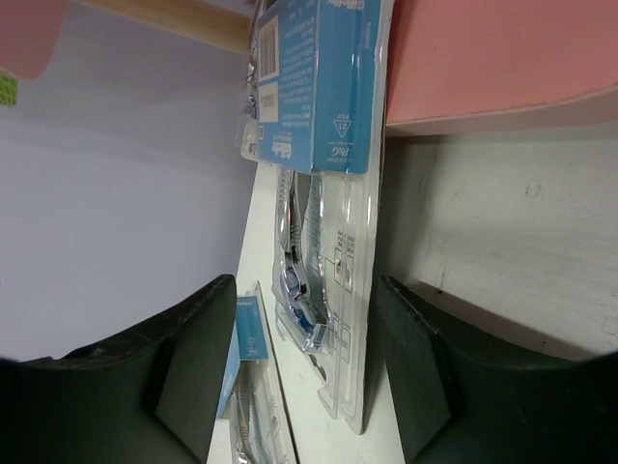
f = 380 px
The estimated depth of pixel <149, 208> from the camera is 41cm.
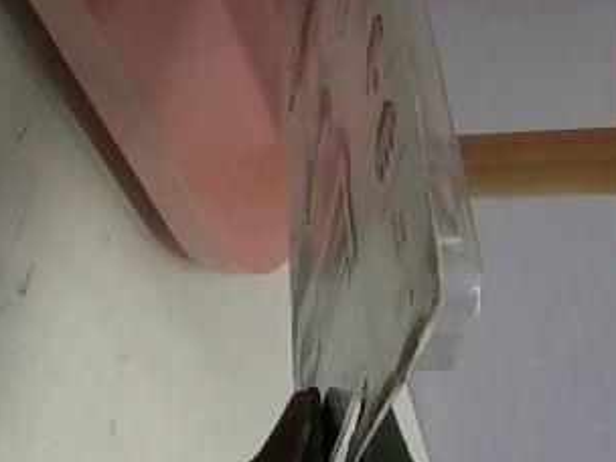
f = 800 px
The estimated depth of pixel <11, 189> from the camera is 23cm.
